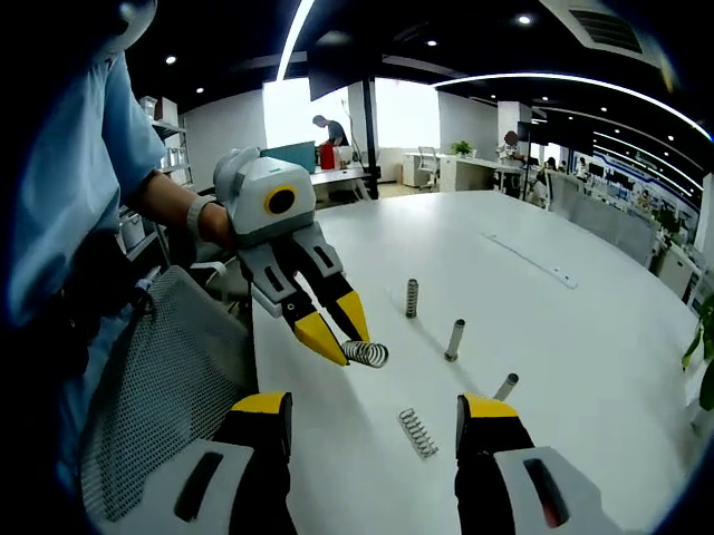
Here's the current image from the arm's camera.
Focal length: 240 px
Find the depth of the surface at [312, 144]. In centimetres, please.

210.3 centimetres

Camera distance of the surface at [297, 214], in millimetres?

192 millimetres

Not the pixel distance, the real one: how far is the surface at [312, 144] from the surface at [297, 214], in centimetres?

240.8 centimetres

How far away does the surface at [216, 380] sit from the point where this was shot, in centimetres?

22.5 centimetres

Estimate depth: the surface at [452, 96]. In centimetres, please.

377.8 centimetres

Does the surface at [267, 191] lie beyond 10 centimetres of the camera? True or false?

True

